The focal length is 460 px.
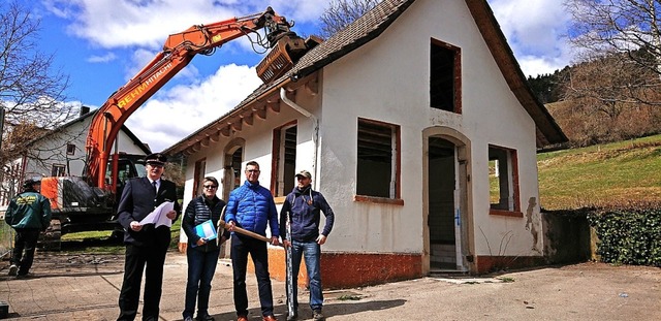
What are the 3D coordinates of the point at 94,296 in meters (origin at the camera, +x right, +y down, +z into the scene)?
(-3.33, 1.92, 6.42)

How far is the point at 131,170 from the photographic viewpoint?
15156mm

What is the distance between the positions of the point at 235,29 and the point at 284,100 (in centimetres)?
585

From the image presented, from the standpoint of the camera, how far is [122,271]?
9.00m

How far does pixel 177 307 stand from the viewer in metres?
5.92

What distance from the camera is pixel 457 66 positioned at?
33.9 feet

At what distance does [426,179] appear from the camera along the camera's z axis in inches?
350

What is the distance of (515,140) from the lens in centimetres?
1097

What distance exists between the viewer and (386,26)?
8461 millimetres

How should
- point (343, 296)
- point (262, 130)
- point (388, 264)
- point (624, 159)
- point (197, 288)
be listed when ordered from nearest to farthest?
1. point (197, 288)
2. point (343, 296)
3. point (388, 264)
4. point (262, 130)
5. point (624, 159)

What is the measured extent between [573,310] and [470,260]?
3.62 meters

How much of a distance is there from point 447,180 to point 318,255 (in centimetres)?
861

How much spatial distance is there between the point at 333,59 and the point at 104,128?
7.95m

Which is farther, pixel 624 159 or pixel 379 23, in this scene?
pixel 624 159

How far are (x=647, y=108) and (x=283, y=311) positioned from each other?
21.4 meters

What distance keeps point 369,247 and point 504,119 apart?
516 centimetres

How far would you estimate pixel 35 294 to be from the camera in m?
6.51

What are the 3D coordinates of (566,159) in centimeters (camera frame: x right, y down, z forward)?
(1667, -7, 3216)

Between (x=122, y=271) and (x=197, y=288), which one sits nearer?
(x=197, y=288)

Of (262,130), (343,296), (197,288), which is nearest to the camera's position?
(197,288)

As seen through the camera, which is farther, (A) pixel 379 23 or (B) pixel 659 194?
(B) pixel 659 194

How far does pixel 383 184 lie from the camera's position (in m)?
14.4

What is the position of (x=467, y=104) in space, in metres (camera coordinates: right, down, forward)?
(3.04, -1.24, 10.10)
